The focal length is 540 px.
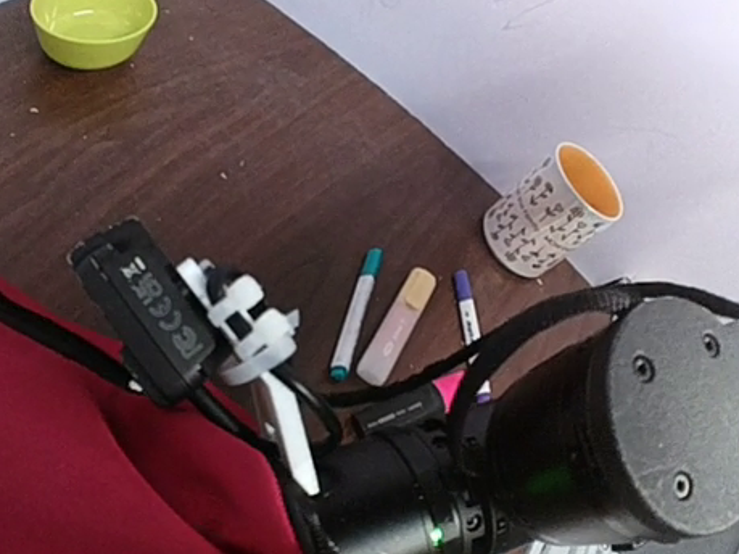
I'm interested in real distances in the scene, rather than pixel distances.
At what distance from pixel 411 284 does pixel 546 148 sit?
27.5 cm

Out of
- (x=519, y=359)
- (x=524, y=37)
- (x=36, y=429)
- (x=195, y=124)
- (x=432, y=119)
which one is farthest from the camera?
(x=432, y=119)

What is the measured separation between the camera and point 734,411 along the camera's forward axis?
0.341 ft

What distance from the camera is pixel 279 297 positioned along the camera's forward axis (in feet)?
1.300

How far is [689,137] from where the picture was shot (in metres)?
0.502

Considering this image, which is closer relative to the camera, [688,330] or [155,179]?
[688,330]

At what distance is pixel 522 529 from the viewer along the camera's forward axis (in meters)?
0.143

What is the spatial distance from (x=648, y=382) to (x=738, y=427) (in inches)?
1.20

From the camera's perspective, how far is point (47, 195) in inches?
13.59

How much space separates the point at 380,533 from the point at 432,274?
35.1 cm

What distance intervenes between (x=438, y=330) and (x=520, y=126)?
0.292m

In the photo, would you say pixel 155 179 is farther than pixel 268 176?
No

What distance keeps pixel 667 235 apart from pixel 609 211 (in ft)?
0.517

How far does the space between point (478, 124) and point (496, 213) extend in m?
0.154

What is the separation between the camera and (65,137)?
375 millimetres

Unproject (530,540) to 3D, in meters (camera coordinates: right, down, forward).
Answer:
(0.056, 0.088, 0.164)

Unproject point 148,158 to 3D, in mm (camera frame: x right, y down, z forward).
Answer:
(-174, -98, 403)

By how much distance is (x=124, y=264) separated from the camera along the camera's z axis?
13.6 centimetres

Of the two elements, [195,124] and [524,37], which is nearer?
[195,124]

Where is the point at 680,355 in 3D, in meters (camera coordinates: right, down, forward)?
(0.069, 0.016, 0.106)

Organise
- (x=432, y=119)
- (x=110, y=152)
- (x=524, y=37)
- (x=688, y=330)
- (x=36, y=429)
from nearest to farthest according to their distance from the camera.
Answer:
(x=688, y=330) → (x=36, y=429) → (x=110, y=152) → (x=524, y=37) → (x=432, y=119)

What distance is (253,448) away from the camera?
152 mm

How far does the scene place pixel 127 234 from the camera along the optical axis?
0.139 metres
